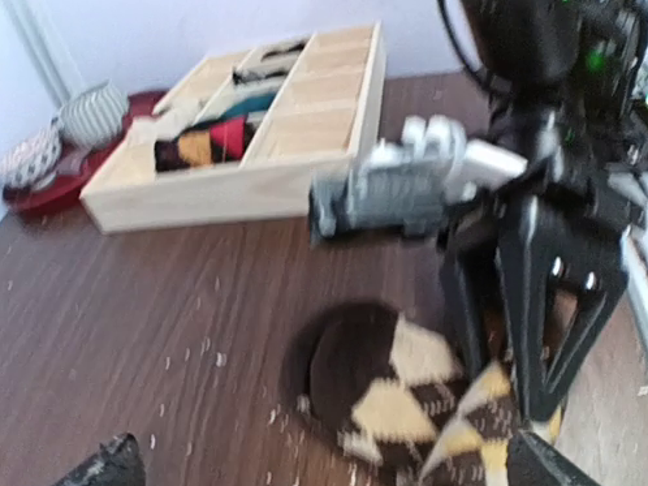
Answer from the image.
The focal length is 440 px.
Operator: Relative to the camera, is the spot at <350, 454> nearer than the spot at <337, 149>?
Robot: yep
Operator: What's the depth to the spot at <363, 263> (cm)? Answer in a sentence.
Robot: It's 29.2 cm away.
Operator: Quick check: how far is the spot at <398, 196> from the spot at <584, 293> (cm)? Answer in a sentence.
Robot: They're about 9.3 cm apart.
